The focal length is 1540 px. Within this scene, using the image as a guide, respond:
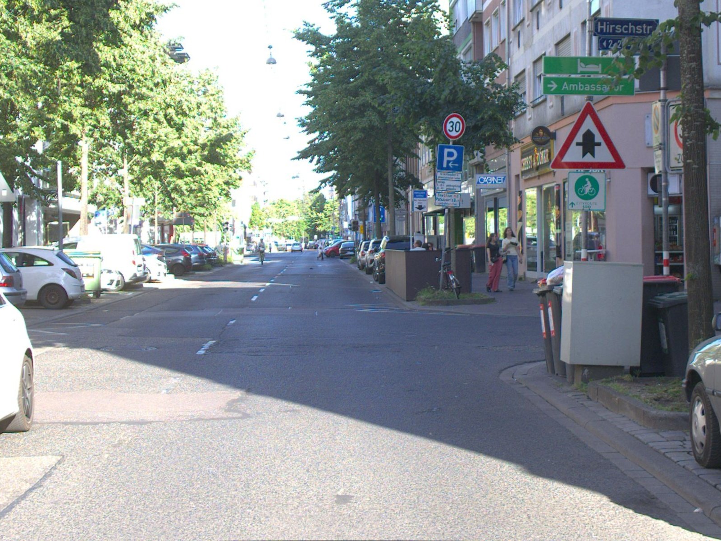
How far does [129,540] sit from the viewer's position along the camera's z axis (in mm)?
7996

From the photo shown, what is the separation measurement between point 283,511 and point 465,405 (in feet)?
19.7

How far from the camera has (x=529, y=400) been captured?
14.9 m

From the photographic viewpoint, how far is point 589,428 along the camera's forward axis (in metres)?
13.0

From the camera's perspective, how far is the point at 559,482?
10180 mm

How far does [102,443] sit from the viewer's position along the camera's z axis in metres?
11.6

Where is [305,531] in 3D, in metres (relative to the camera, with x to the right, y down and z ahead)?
(-0.29, 1.38, 8.19)

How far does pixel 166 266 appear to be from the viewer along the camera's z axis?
57961 mm

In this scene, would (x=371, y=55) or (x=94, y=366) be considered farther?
(x=371, y=55)

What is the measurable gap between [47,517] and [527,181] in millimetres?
43170

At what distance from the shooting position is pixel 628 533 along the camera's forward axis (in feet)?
27.6

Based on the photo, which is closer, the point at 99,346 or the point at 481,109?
the point at 99,346

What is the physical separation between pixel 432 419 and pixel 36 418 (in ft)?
11.3

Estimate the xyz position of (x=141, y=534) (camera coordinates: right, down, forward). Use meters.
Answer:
(-1.16, 1.38, 8.14)

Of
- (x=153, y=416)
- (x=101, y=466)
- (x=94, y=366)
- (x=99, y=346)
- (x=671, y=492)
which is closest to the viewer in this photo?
(x=671, y=492)

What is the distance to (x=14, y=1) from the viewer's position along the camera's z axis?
27.1 m

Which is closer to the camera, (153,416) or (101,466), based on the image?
(101,466)

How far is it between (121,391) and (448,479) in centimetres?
633

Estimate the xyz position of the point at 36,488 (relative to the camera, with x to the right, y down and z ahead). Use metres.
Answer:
(-1.99, 1.33, 9.45)

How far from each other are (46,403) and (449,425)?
336 cm

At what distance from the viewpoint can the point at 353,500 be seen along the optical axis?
361 inches

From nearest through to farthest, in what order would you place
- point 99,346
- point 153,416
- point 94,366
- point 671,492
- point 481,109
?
point 671,492 → point 153,416 → point 94,366 → point 99,346 → point 481,109

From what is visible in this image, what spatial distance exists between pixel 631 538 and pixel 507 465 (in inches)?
100
